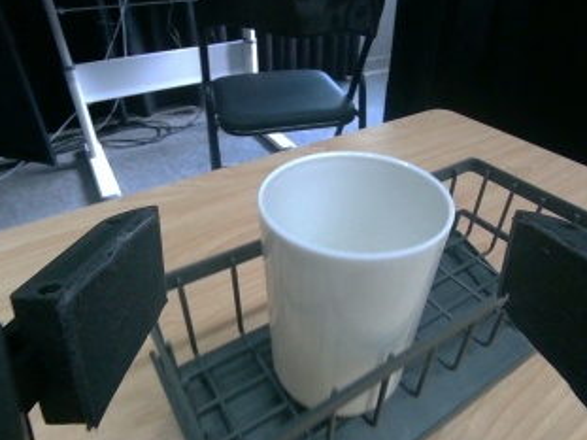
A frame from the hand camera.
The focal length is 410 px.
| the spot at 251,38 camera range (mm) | 1783 |
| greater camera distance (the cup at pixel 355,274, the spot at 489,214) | spot at 489,214 |
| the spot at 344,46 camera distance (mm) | 2292 |
